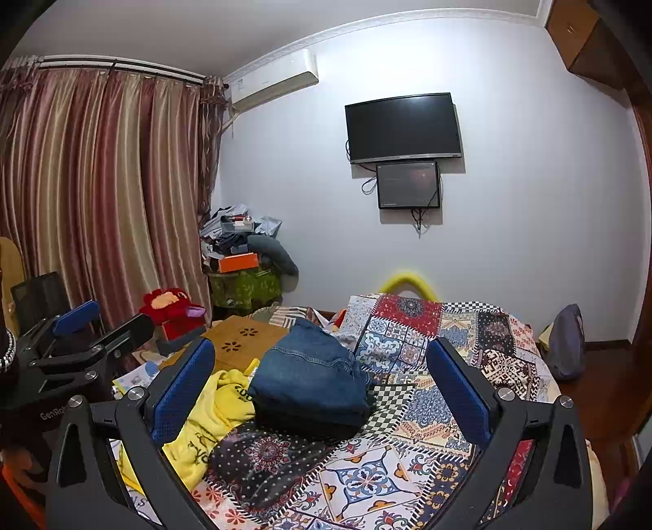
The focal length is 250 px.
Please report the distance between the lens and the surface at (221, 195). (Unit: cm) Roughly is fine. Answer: 223 cm.
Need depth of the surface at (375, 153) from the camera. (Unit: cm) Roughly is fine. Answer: 143 cm.
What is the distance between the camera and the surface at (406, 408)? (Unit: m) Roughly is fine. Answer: 0.47 m.
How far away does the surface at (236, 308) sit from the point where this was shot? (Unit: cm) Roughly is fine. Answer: 179 cm.
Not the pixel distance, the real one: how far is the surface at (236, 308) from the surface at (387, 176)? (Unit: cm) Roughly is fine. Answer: 139 cm.
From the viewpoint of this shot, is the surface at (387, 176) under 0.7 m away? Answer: No.
